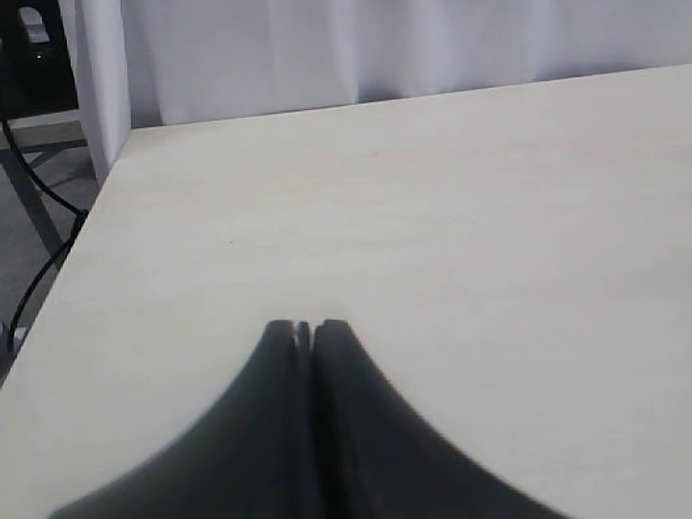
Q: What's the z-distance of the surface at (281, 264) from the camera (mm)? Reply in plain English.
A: I'd say 460 mm.
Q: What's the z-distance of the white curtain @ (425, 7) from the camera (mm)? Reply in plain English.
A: I'd say 608 mm.
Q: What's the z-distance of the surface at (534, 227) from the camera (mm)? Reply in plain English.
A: I'd say 454 mm.
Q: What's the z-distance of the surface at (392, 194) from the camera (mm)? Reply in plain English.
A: I'd say 515 mm.
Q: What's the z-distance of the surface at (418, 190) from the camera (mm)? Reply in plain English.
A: I'd say 514 mm.
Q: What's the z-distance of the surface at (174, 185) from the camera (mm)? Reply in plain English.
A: I'd say 569 mm.
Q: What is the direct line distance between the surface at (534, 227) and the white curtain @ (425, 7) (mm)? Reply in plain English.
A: It comes to 272 mm.
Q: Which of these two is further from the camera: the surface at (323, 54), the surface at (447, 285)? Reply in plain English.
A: The surface at (323, 54), it's more distant.
